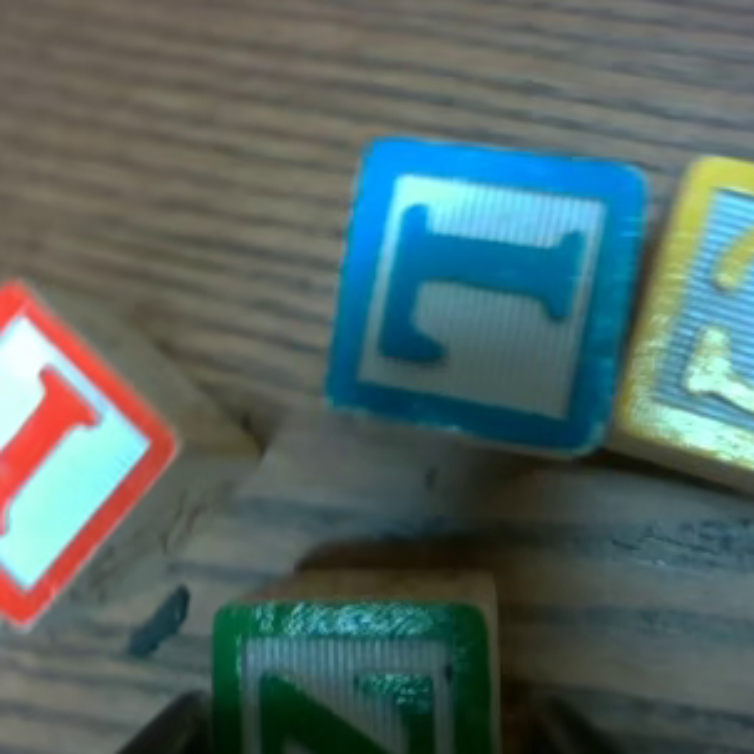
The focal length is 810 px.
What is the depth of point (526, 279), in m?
0.081
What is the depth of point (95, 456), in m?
0.090
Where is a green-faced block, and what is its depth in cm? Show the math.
Position in the image: (354, 655)
Endpoints: (215, 731), (496, 731)
Size in the image = 496 - 215 = 281 px
True size ~ 2.9 cm
Distance from the camera = focal length * true size / size in the image = 810 * 2.9 / 281 = 8.4 cm
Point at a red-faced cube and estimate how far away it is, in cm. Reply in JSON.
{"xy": [55, 459], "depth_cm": 9.0}
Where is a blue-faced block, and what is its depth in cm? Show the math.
Position in the image: (498, 232)
Endpoints: (344, 273), (628, 314)
Size in the image = sqrt((628 - 344)**2 + (314 - 273)**2) = 287 px
True size ~ 2.9 cm
Distance from the camera = focal length * true size / size in the image = 810 * 2.9 / 287 = 8.2 cm
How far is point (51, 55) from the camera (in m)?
0.127
